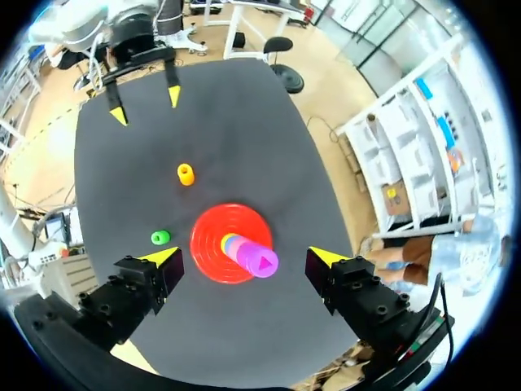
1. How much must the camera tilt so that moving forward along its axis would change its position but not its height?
About 70 degrees
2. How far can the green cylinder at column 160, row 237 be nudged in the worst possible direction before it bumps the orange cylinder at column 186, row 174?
About 4.0 in
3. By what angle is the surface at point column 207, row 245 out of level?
About 2 degrees
